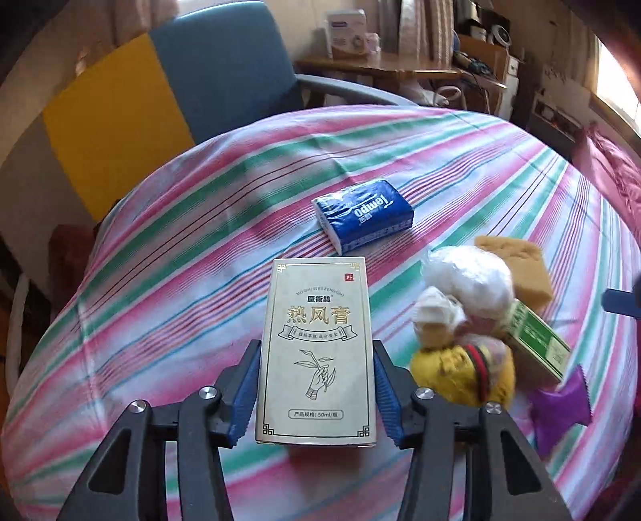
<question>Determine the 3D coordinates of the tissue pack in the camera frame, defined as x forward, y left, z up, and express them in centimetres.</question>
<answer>19.3, -4.0, 5.3</answer>
